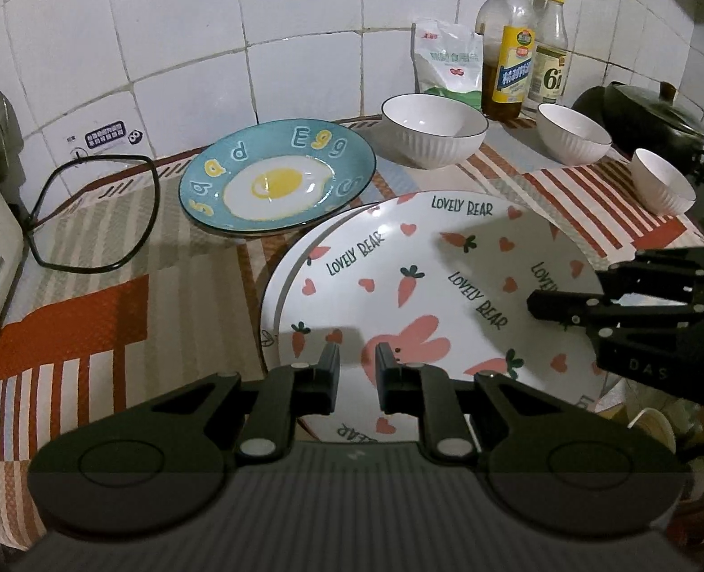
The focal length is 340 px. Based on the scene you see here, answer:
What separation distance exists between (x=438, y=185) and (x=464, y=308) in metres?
0.173

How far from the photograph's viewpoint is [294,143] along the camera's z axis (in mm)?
366

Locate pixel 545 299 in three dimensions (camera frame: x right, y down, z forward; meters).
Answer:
(0.115, 0.009, 0.176)

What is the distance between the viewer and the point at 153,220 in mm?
307

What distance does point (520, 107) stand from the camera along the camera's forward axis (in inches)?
17.55

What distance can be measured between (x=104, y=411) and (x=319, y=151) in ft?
1.104

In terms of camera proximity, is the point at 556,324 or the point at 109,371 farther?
the point at 109,371

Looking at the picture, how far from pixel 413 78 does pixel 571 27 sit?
1.233 ft

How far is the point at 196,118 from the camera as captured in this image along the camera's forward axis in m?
0.361

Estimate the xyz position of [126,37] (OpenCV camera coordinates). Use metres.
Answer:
(-0.261, -0.282, 0.236)

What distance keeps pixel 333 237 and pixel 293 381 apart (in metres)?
0.121

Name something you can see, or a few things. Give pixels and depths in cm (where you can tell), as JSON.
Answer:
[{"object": "white rabbit plate", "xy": [440, 273], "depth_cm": 21.6}, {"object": "dark pot", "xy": [642, 115]}, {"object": "blue egg plate", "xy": [278, 179], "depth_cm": 33.0}]

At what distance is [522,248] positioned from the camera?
8.13 inches

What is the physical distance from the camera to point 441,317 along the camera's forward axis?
8.06 inches

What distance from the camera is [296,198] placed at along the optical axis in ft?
1.020

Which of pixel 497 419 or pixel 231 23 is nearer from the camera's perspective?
pixel 497 419

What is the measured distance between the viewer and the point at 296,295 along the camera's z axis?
0.649 feet

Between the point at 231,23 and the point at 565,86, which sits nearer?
the point at 231,23
